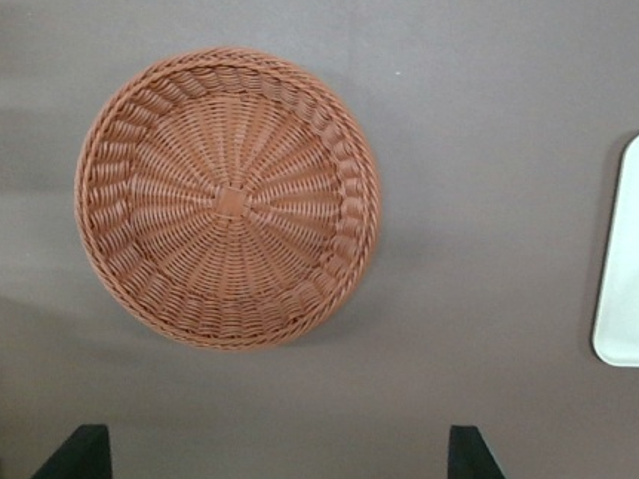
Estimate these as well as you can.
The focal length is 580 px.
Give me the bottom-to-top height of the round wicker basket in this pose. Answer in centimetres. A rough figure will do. 6
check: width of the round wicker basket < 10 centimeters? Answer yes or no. No.
